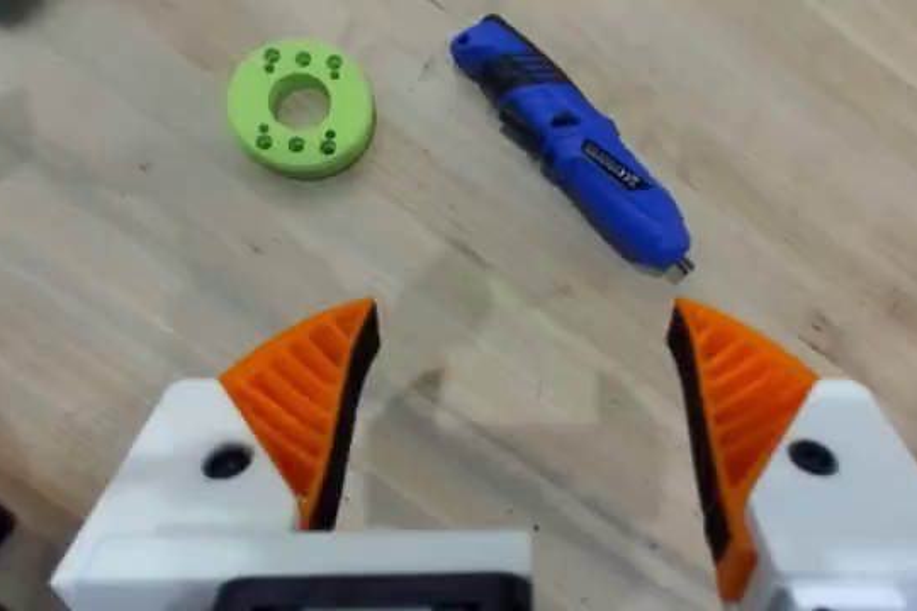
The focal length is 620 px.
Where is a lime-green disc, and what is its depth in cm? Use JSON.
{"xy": [292, 65], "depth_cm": 39.3}
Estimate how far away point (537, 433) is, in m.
0.401
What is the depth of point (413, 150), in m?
0.416
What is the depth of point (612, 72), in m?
0.447
